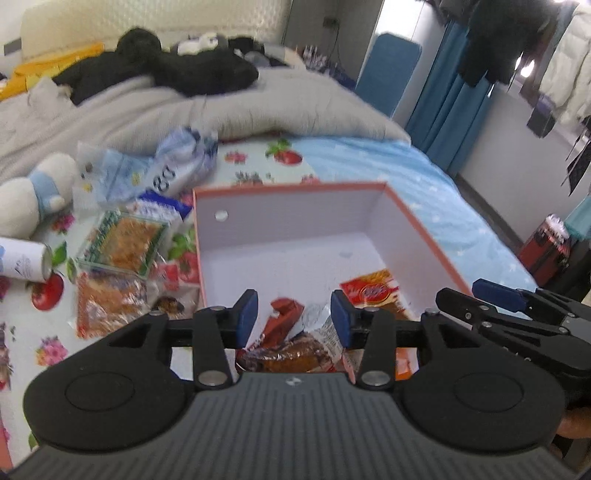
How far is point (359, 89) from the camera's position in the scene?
1.647 metres

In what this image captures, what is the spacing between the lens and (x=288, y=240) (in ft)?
1.516

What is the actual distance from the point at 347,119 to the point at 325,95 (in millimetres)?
132

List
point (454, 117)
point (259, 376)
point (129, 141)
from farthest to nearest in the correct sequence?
point (454, 117) > point (129, 141) > point (259, 376)

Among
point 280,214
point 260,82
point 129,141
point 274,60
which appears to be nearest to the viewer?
point 280,214

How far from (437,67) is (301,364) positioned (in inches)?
93.62

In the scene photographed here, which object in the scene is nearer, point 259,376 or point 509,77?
point 259,376

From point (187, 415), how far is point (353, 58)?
80.21 inches

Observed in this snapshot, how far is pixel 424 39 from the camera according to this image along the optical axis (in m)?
1.539

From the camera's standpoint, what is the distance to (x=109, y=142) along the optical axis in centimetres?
45.1

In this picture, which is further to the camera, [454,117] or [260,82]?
[454,117]

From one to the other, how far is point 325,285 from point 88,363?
379mm

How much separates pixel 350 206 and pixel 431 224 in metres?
0.258

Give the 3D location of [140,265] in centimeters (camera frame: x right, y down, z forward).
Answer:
(-20.8, 4.5, 33.0)

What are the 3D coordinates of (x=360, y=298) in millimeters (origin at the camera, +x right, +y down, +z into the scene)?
(97, 98, 392)

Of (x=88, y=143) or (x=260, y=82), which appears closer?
(x=88, y=143)

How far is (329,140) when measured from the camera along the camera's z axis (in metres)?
0.738

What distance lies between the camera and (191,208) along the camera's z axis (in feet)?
1.378

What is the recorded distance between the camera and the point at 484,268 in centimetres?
51.0

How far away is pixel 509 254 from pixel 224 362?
0.795m

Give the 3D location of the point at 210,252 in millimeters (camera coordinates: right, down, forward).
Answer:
(-129, 32, 413)

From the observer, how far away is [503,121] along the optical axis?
1526 mm

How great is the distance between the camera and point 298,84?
2.790 feet
